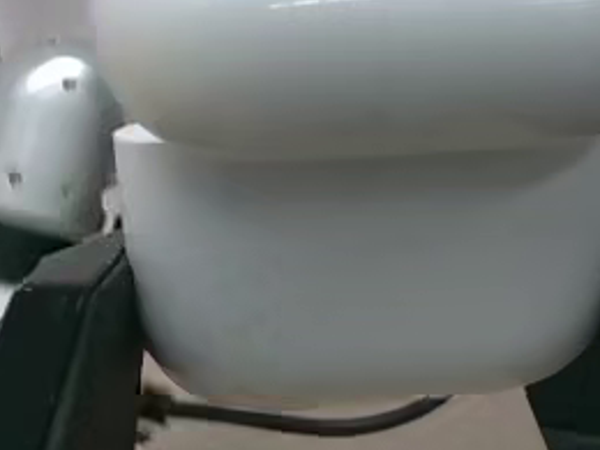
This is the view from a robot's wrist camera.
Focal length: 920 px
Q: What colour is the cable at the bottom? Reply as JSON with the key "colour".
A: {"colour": "black"}
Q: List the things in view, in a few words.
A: rounded white object, black gripper parts, dark cable, shiny rounded grey part
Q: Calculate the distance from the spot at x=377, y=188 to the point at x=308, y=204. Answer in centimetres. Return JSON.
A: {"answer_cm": 0.7}
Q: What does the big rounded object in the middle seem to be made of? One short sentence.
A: It seems to be made of smooth, glossy plastic.
